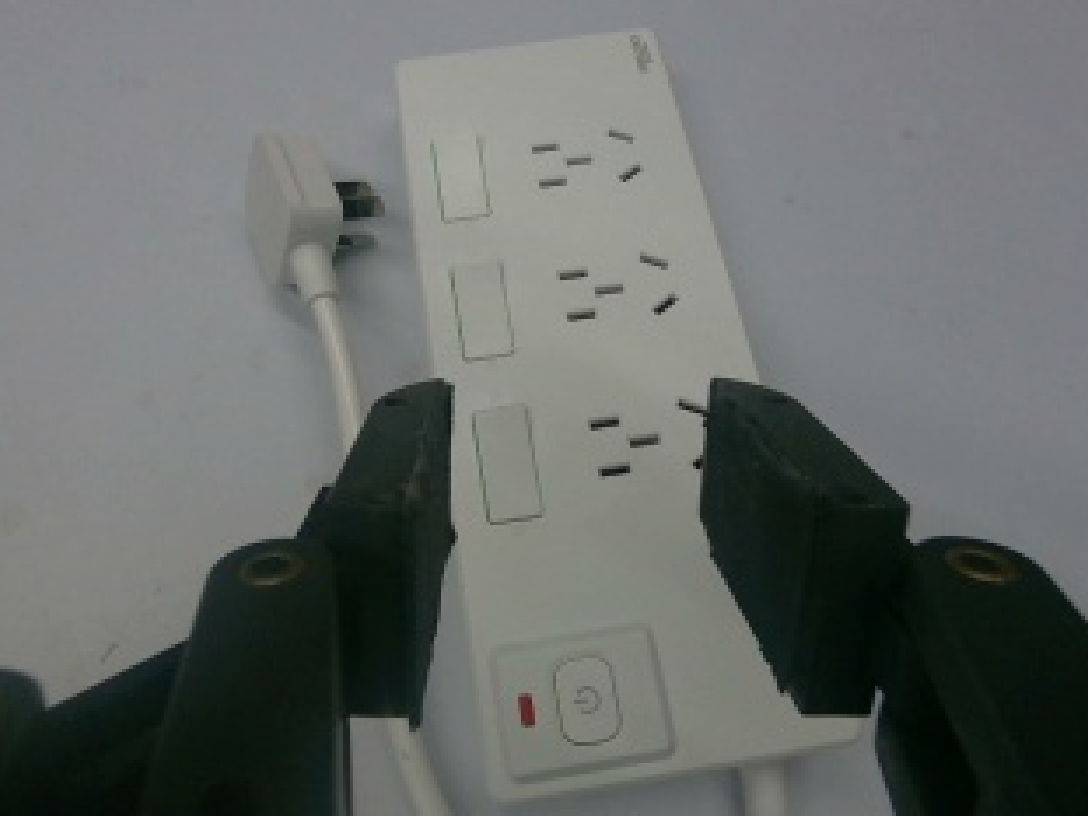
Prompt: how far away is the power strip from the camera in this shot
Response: 20.7 cm

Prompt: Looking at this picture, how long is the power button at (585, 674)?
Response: 1.8 cm

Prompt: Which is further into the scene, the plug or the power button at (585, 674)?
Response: The plug

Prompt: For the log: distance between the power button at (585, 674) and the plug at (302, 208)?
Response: 14.1 cm

